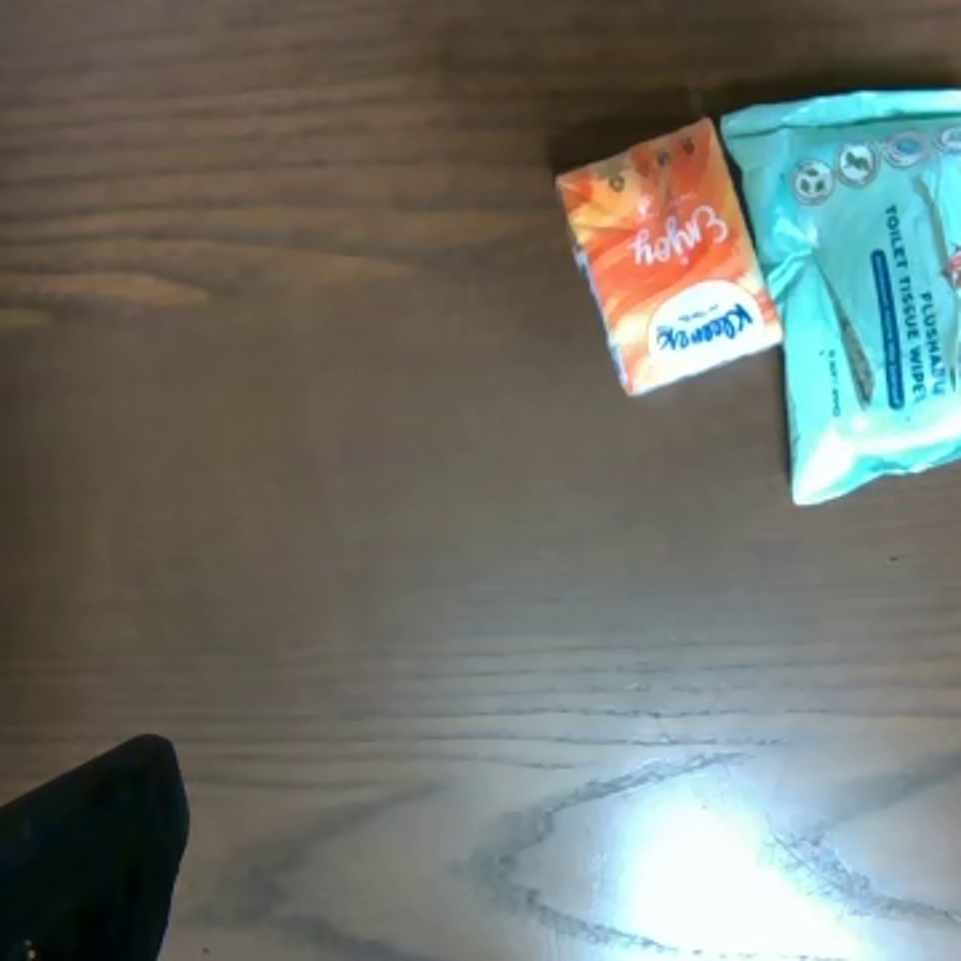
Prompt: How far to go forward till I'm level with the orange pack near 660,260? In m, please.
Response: 0.203

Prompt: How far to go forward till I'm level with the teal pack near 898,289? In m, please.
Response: 0.186

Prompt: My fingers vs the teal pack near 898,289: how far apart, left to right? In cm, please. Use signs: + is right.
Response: 9.1

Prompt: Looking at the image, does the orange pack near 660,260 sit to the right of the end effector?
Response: yes

